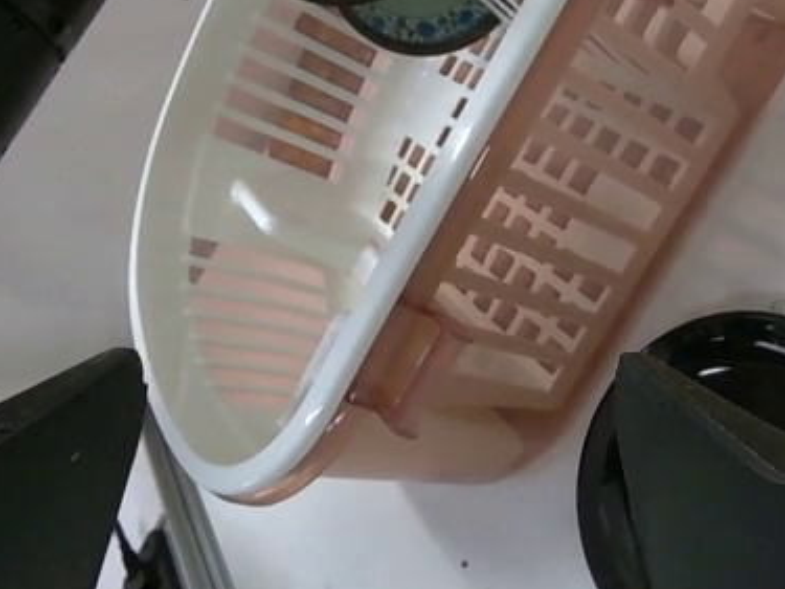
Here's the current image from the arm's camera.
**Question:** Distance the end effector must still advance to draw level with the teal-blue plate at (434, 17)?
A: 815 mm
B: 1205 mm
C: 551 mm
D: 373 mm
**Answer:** D

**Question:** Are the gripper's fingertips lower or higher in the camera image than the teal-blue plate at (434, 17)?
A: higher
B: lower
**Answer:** B

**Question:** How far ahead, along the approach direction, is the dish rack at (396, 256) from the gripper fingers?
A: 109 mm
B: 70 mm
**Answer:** A

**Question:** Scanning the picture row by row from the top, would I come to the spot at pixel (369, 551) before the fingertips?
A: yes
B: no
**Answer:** B

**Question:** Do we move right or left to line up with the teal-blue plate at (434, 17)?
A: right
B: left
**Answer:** A

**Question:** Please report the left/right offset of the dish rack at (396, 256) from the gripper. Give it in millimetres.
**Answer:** Right: 1 mm

